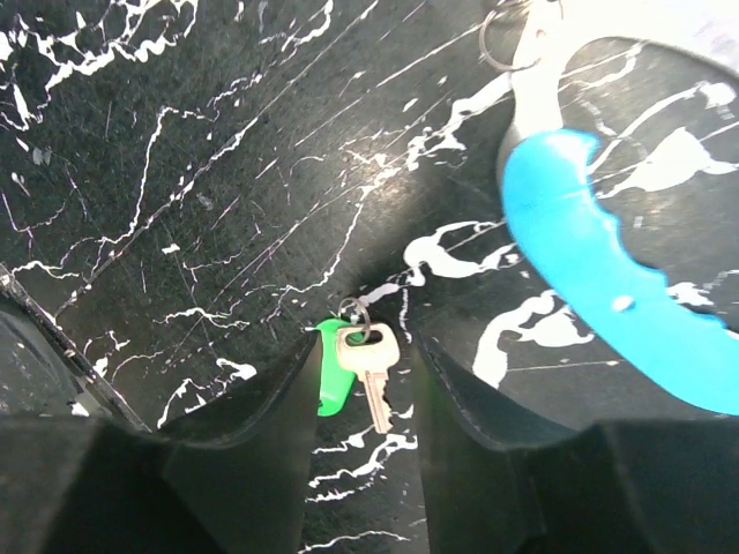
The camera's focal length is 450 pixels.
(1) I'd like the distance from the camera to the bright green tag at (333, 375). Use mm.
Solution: about 186 millimeters
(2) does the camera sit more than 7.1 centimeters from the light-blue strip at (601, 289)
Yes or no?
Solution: yes
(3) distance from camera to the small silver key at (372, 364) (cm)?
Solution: about 18.0 centimeters
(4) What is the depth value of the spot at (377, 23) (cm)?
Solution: about 13.7 centimeters
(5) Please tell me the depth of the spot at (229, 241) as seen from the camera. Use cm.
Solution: about 18.0 centimeters
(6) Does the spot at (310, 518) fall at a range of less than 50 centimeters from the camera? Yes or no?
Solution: yes
